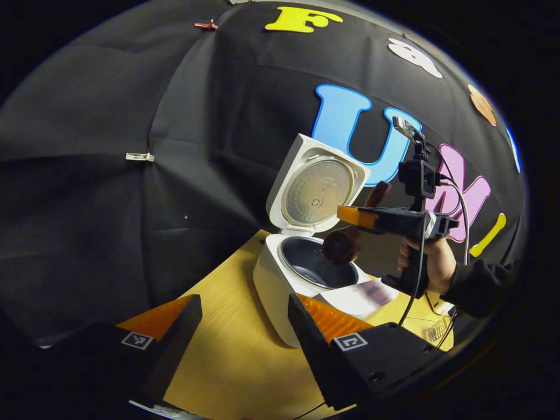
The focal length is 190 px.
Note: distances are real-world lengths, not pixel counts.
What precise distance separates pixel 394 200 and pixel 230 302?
574mm

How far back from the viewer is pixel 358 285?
0.941 ft

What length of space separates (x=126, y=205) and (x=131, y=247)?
0.555 feet

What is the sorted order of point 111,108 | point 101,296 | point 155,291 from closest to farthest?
point 111,108 < point 101,296 < point 155,291

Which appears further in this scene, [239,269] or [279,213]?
[239,269]

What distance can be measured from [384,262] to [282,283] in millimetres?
547

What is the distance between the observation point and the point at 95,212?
32.7cm

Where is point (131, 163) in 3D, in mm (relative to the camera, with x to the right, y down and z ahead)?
(-420, -162, 398)

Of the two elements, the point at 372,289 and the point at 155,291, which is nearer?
the point at 372,289

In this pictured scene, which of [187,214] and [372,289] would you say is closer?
[372,289]

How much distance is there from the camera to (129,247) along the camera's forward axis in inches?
18.17

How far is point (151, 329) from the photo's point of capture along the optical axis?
0.067 m

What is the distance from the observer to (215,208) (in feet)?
2.219

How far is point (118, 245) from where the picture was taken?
420 millimetres

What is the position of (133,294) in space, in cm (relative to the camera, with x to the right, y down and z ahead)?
(-55.0, 38.1, 48.7)

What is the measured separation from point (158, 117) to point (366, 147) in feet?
2.085

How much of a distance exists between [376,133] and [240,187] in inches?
19.78

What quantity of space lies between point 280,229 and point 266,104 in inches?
17.06

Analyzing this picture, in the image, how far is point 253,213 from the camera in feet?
2.422

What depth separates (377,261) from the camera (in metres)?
0.655

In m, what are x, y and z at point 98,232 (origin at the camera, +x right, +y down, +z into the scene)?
(-0.517, 0.072, 0.346)

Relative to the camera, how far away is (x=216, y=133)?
57.0cm

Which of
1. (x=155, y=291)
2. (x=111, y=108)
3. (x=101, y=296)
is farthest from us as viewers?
(x=155, y=291)
